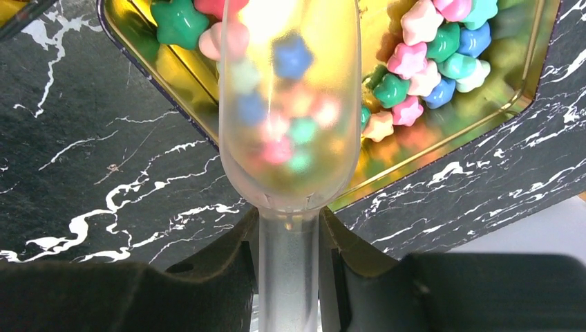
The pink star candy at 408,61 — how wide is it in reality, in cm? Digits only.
2.3
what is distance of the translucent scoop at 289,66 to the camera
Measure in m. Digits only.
0.108
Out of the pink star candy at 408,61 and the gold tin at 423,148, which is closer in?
pink star candy
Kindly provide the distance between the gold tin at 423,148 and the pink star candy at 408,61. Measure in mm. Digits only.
62
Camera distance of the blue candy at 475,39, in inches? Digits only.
7.2
